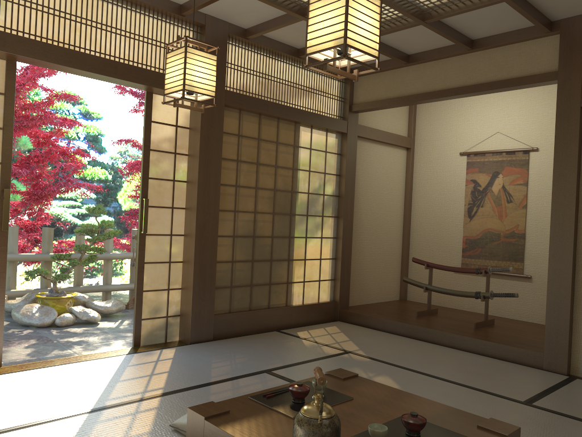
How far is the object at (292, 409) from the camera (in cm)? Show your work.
Edge pixels: (249, 397), (352, 399)
Actual size ~ 48.3 cm
Size in the image = sqrt((352 - 249)**2 + (399 - 397)**2) = 103 px
Focal length ~ 500 px
Distance from the camera = focal length * actual size / size in the image = 500 * 48.3 / 103 = 234.5 cm
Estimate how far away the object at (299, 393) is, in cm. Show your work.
Edge pixels: (288, 388), (310, 388)
Actual size ~ 10.0 cm
Size in the image = 310 - 288 = 22 px
Distance from the camera = focal length * actual size / size in the image = 500 * 10.0 / 22 = 227.3 cm
